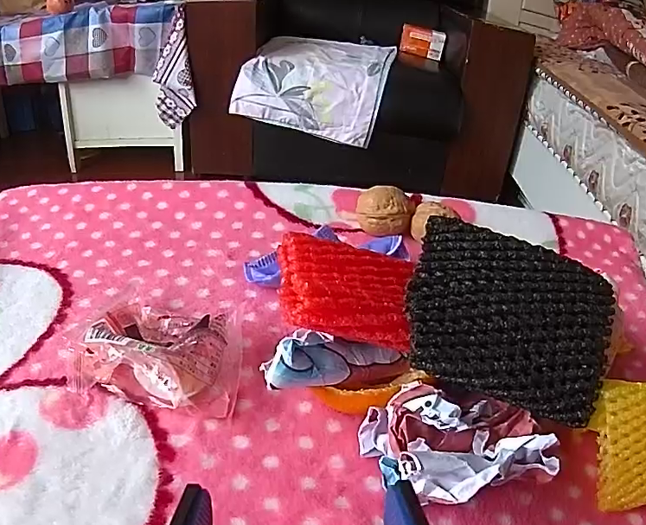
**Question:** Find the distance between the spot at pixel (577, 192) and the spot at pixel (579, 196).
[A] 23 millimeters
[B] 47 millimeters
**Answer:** A

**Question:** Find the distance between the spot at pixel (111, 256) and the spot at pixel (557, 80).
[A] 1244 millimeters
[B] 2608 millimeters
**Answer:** A

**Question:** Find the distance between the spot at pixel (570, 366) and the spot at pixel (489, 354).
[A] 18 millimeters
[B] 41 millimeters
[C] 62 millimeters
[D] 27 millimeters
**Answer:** B

